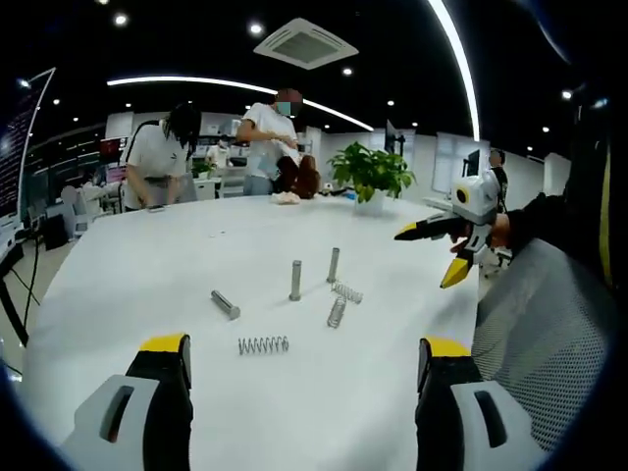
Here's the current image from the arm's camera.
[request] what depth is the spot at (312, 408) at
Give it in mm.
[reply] Approximately 134 mm
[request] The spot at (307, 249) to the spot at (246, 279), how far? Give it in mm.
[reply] Approximately 179 mm
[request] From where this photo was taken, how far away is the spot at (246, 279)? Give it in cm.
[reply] Approximately 32.6 cm
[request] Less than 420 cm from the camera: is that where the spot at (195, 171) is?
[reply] Yes
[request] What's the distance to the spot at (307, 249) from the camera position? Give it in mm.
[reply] Approximately 469 mm
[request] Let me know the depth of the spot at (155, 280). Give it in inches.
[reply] Approximately 11.0 in
